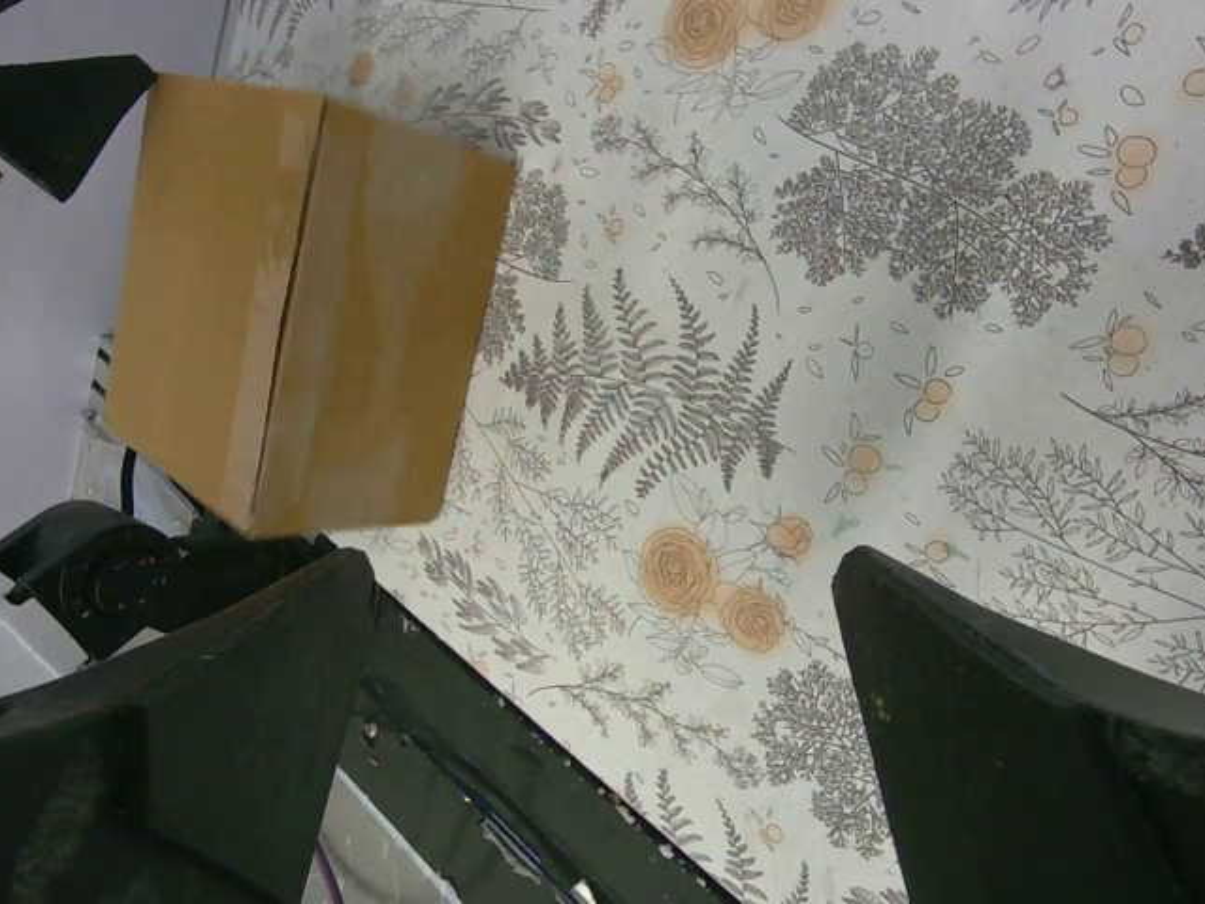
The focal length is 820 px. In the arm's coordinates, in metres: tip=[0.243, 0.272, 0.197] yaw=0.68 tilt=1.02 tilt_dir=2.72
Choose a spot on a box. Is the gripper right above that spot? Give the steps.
Box: at (321, 215)
Where the gripper would land: (914, 501)
Offset right in the image: about -0.204 m
Offset up in the image: about 0.116 m
Image right, in the arm's axes = (cos(yaw), sin(yaw)) = (cos(0.68), sin(0.68)) = (0.778, 0.629)
Image up, in the arm's axes = (-sin(yaw), cos(yaw)) = (-0.629, 0.778)
Move = offset right * image right + offset up * image up = -0.204 * (0.778, 0.629) + 0.116 * (-0.629, 0.778) = (-0.232, -0.038) m
New position = tip + move = (0.243, 0.272) + (-0.232, -0.038) = (0.011, 0.234) m
Length of the move = sqrt((-0.232)^2 + (-0.038)^2) = 0.235 m
Lined up (within 0.02 m)? 0.235 >= 0.02, so no
